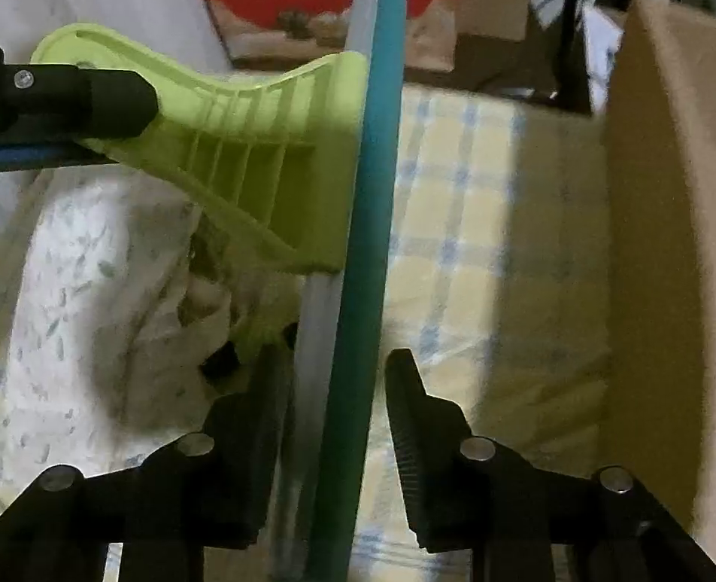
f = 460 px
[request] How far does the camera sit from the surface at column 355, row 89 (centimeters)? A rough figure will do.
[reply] Maybe 12 cm.
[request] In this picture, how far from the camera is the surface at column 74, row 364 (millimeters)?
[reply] 176 mm or so.
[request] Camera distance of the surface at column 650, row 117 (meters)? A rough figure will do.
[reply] That's 0.16 m.
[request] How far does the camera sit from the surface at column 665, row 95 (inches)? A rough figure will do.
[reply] Somewhere near 6 in.
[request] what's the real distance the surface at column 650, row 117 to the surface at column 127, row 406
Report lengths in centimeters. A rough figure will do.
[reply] Best guess: 26 cm.
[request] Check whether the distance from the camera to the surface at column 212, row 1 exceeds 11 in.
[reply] Yes
